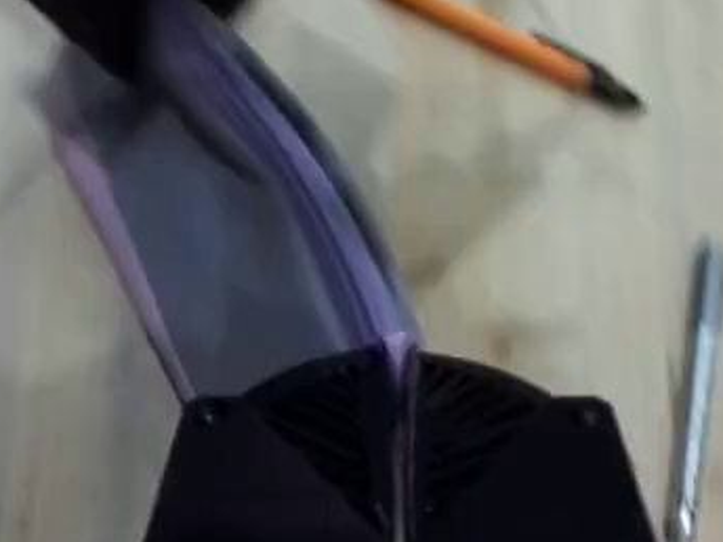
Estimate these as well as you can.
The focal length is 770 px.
Relative to the camera, the spot at pixel (301, 87) sits at a depth of 0.357 metres.
Given the orange pen located at (499, 38) and the spot at pixel (143, 330), the farther one from the lens is the orange pen located at (499, 38).
The distance from the camera to the silvery pen located at (694, 391) is 0.351 metres.
By my estimate, the spot at pixel (108, 519) is 0.294 metres from the camera.
A straight line from the orange pen located at (499, 38) to the silvery pen located at (694, 391) would be 0.193 metres long.
